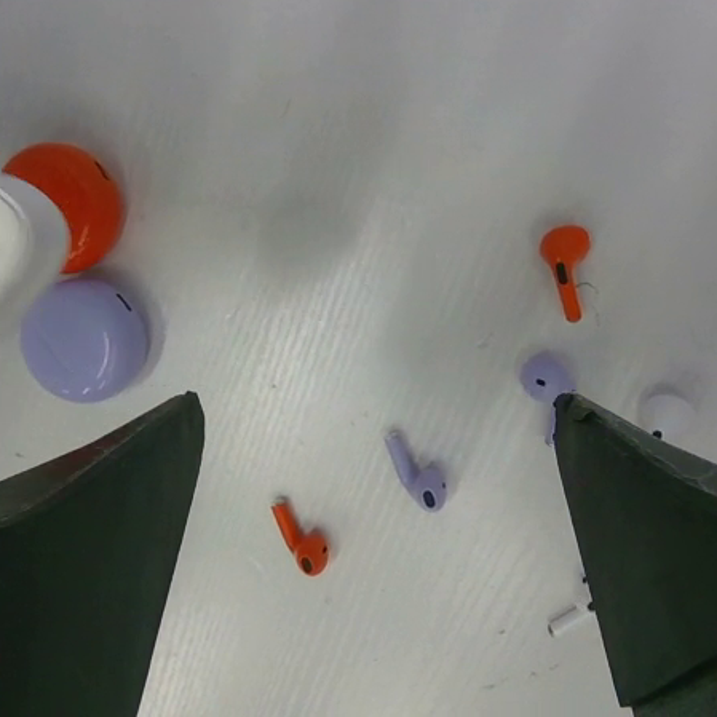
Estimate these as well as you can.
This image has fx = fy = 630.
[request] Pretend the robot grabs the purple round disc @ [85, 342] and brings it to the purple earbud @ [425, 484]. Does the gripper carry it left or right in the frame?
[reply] right
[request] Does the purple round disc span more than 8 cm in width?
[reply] no
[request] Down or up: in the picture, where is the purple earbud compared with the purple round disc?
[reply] down
